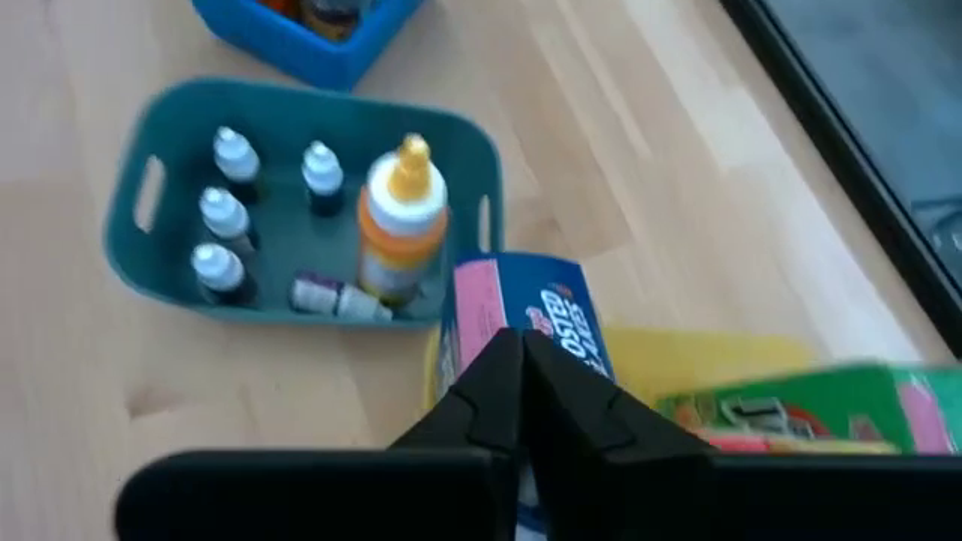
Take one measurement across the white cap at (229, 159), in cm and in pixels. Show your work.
Physical span ≈ 1.8 cm
Edges: (220, 169), (248, 142)
Apparent span = √((248 - 220)² + (169 - 142)²) = 39 px
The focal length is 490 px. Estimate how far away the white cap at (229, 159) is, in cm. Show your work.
Distance from the camera = focal length · physical span / apparent span = 490 · 1.8 / 39 = 22.6 cm
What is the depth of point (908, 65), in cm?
196.4
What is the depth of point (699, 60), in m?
0.385
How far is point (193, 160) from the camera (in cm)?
22.8
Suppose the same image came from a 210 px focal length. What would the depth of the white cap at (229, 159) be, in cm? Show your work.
Distance from the camera = focal length · physical span / apparent span = 210 · 1.8 / 39 = 9.7 cm
